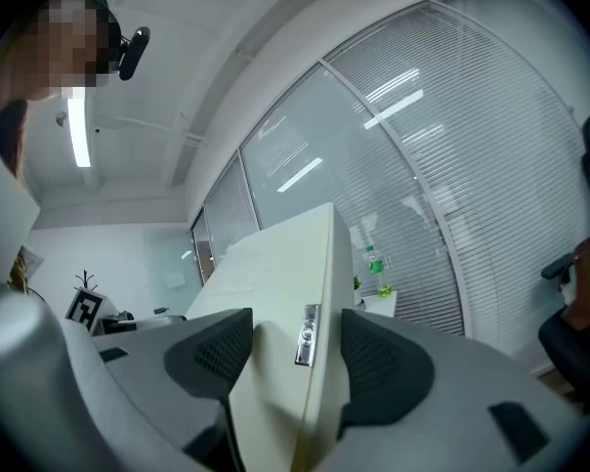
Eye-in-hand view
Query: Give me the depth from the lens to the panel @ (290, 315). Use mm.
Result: 101 mm.
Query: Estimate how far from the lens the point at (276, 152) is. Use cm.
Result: It's about 107.7 cm away.
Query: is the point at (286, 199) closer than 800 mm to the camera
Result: no
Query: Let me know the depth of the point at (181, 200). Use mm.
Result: It's roughly 2772 mm from the lens.
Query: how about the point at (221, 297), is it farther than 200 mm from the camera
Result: no
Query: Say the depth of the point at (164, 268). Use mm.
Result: The point at (164, 268) sits about 2025 mm away.
